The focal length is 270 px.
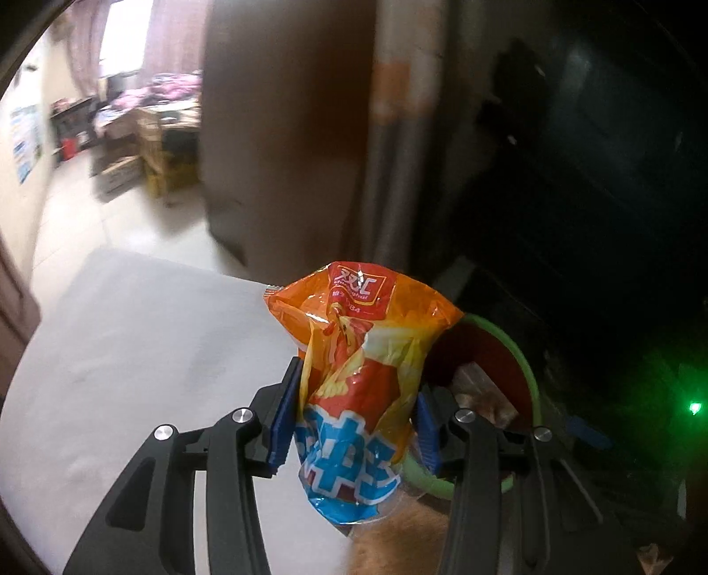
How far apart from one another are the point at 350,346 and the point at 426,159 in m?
0.223

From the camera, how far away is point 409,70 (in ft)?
0.582

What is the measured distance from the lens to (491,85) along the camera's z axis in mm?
383

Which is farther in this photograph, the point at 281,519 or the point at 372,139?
the point at 372,139

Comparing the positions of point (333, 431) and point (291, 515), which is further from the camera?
point (291, 515)

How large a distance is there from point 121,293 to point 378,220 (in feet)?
1.276

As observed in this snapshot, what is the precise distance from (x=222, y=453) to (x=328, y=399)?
41 millimetres

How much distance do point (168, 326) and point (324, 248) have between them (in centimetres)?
25.6

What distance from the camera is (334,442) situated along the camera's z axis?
0.082 m

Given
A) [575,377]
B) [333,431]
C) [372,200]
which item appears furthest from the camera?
[575,377]

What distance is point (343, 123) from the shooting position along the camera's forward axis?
0.886 ft

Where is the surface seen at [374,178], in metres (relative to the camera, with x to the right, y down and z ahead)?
(0.024, -0.130, 0.279)

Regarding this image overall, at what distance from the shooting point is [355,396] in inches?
3.34

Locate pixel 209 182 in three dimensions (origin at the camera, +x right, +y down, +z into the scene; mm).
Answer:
(-553, -440, 881)

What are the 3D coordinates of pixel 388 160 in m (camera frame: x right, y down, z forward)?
(0.038, -0.142, 0.257)

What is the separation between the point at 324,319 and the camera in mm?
103

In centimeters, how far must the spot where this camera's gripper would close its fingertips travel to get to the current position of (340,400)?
4.5

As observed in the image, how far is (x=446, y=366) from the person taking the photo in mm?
405

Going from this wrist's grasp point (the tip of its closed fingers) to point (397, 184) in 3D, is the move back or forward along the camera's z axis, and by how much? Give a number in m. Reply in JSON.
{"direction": "forward", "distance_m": 0.136}

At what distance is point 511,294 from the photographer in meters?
1.197

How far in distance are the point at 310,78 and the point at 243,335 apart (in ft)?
1.102

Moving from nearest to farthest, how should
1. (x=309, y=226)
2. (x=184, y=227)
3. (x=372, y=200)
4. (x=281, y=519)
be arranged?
(x=281, y=519), (x=372, y=200), (x=309, y=226), (x=184, y=227)

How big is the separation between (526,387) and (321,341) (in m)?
0.344

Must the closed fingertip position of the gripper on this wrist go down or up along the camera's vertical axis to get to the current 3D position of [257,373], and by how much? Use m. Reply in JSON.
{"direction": "down", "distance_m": 0.051}

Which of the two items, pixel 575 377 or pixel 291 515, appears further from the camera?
pixel 575 377

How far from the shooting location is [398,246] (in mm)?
329

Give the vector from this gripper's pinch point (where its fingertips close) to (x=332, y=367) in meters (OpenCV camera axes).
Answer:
(-0.007, -0.010, -0.035)
